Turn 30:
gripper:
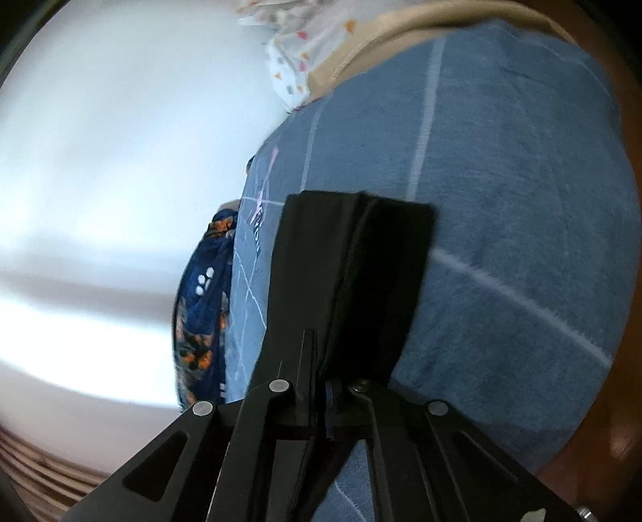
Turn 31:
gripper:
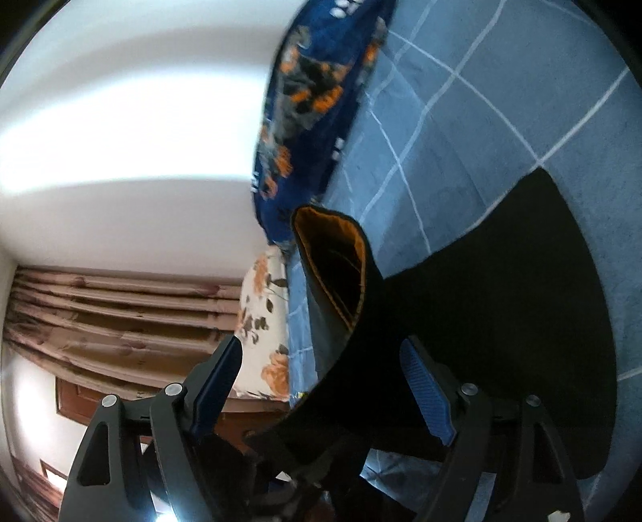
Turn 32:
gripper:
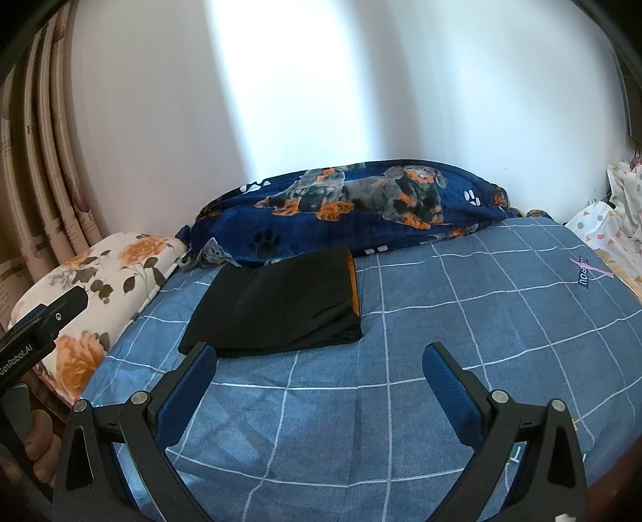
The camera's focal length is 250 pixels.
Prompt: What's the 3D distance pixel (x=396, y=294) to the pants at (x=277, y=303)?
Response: Straight line: 7.7 inches.

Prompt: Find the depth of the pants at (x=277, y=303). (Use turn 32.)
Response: Roughly 15.8 inches from the viewpoint.

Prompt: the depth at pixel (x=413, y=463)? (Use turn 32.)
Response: Approximately 6.9 inches.

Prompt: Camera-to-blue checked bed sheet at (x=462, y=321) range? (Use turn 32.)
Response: About 12.2 inches.

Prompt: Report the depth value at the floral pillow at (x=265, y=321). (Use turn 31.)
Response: That's 35.5 inches.

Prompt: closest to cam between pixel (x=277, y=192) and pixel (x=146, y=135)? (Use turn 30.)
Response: It looks like pixel (x=277, y=192) is nearer.

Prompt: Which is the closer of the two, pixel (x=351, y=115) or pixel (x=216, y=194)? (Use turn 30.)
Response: Pixel (x=351, y=115) is nearer.

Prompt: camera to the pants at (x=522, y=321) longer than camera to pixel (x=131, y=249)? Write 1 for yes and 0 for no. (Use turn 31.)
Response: 0

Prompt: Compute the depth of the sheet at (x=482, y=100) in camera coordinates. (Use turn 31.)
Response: Somewhere near 4.9 inches.

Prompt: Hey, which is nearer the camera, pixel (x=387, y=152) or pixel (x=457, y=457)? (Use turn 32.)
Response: Pixel (x=457, y=457) is nearer.

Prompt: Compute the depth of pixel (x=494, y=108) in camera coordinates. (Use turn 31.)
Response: Around 4.6 inches.

